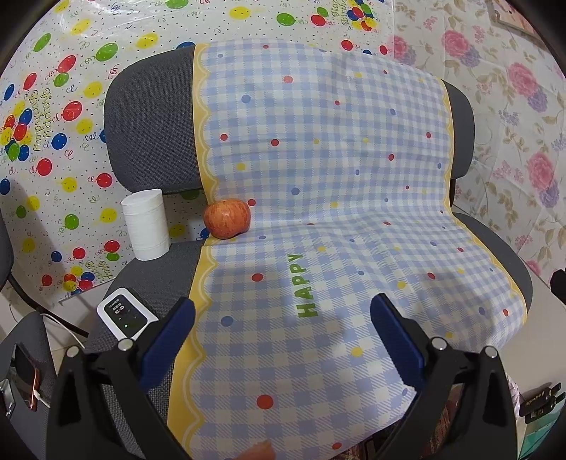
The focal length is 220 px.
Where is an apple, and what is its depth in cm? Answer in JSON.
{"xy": [227, 218], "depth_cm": 34.4}
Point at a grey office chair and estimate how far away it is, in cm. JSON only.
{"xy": [149, 117], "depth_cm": 27.1}
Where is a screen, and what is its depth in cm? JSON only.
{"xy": [122, 313], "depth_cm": 20.8}
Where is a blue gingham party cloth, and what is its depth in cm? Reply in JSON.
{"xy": [336, 219], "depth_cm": 42.3}
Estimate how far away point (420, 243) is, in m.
0.342
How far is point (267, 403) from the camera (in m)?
0.161
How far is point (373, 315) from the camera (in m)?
0.107
